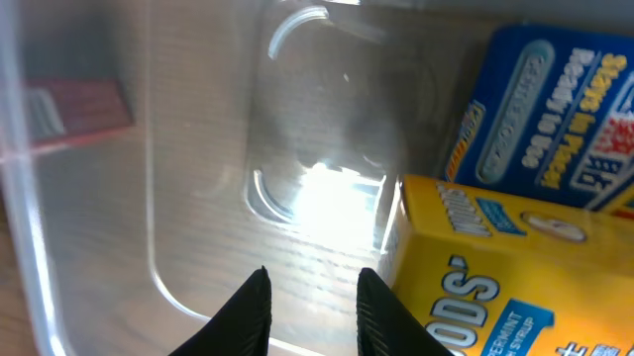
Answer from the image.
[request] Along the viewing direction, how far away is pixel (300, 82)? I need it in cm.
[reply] The depth is 14.4 cm.
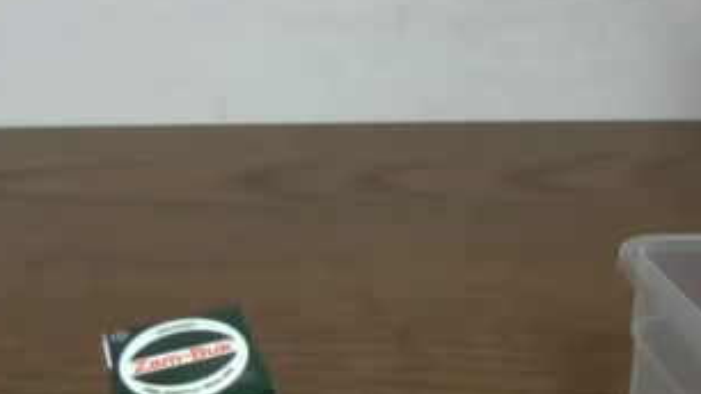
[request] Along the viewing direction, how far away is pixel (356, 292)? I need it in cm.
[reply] The depth is 41.4 cm.
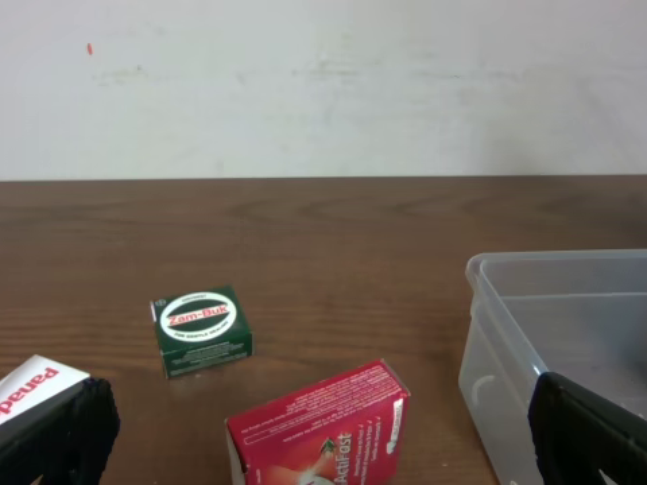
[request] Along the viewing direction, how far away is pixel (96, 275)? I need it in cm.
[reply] The depth is 40.5 cm.
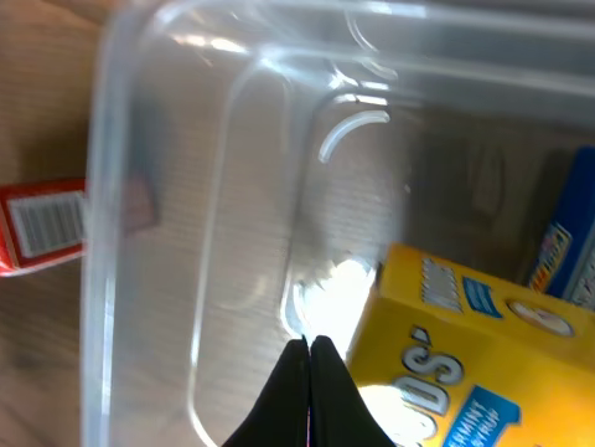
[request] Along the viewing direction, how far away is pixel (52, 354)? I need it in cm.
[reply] The depth is 23.6 cm.
